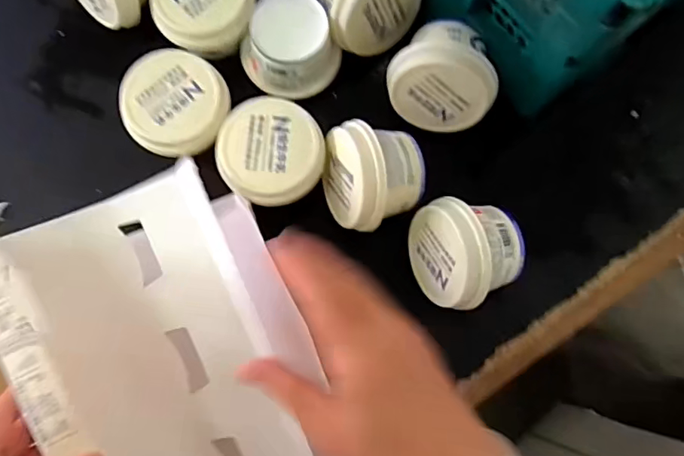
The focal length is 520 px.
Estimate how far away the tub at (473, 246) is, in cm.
41.5
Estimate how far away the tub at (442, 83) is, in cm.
44.1
